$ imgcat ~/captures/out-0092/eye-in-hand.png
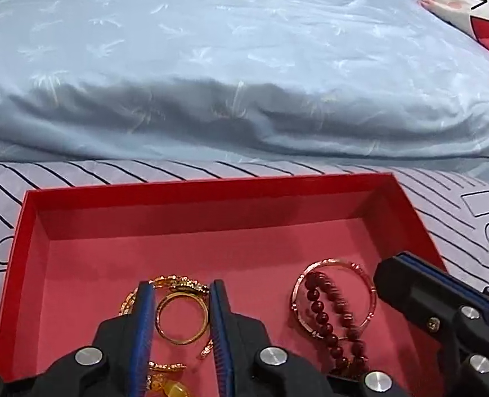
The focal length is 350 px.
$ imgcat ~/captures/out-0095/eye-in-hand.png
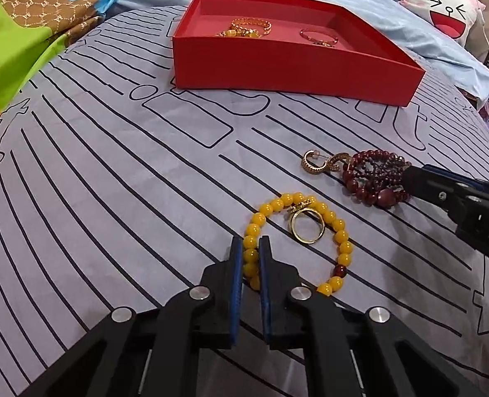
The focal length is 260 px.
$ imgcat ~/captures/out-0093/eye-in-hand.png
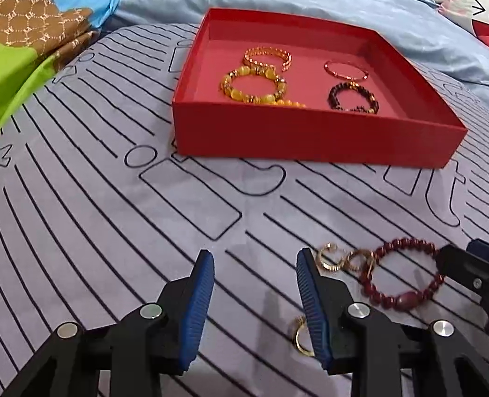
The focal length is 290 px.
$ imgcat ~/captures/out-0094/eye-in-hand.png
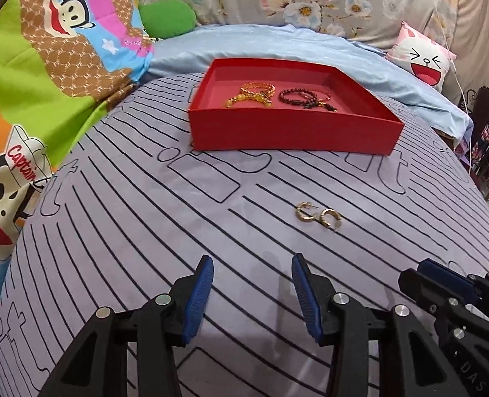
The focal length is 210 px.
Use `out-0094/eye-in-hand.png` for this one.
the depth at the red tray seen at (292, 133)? 20.3 centimetres
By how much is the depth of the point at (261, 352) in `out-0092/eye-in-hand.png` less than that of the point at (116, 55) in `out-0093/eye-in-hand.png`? 24.1 centimetres
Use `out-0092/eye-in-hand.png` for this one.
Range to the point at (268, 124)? 33.7 centimetres
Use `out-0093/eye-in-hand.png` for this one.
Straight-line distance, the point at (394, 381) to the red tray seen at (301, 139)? 17.1 centimetres
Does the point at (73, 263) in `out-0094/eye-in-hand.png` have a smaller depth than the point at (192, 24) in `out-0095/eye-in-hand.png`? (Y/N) Y
